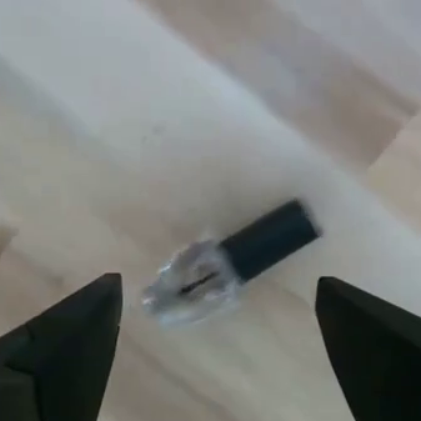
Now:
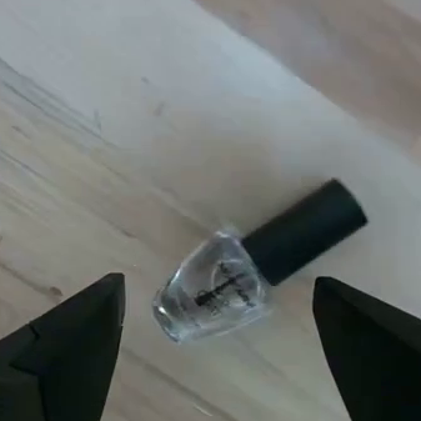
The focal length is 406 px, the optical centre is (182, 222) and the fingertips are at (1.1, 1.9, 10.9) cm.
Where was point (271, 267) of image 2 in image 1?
[244, 267]
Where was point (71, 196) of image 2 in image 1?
[78, 199]
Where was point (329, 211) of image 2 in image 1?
[289, 225]
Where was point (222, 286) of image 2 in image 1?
[200, 282]
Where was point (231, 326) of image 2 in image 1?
[206, 315]
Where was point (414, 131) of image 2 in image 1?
[365, 163]
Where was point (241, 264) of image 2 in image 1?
[217, 263]
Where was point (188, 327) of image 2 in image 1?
[169, 316]
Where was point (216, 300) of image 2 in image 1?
[194, 293]
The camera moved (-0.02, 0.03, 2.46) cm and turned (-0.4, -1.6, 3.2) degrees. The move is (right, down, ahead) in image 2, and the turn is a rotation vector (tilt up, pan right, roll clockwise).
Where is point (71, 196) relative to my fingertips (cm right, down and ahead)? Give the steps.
Same point in image 1: (78, 199)
Lens distortion: small
Corrected for the turn = (78, 199) rotated by (0.4, 1.6, -3.2) degrees = (89, 202)
Shift in x = 89 - 71 = 18 px
Pixels from centre = 89 - 182 = -93 px
Depth = (focal length * move right - pixels from centre * move ahead) / shift = (406 * (-0.02) - (-93) * 2.46) / 18 = (-8.12 - (-228.78)) / 18 = 220.66 / 18 = 12.3 cm
Right of the camera = (x - centre x) * depth / focal length = (71 - 182) * 12.3 / 406 = -3.4 cm
Down from the camera = (y - centre y) * depth / focal length = (196 - 222) * 12.3 / 406 = -0.8 cm
Offset = (right, down, depth) - fingertips = (-3.4, -0.8, 12.3) - (1.1, 1.9, 10.9) = (-4.5, -2.7, 1.4) cm
Between the fingers? no
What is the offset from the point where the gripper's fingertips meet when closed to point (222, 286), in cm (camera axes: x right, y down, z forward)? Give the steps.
Same point in image 1: (200, 282)
Lens distortion: small
Corrected for the turn = (200, 282) rotated by (0.4, 1.6, -3.2) degrees = (215, 278)
Shift in y = 278 - 286 = -8 px, too small to triangulate
Estimated depth ≈ 12.2 cm
Right of the camera = (x - centre x) * depth / focal length = (222 - 182) * 12.2 / 406 = 1.2 cm
Down from the camera = (y - centre y) * depth / focal length = (286 - 222) * 12.2 / 406 = 1.9 cm
Offset = (right, down, depth) - fingertips = (1.2, 1.9, 12.2) - (1.1, 1.9, 10.9) = (0.1, 0.0, 1.3) cm
Between the fingers? maybe
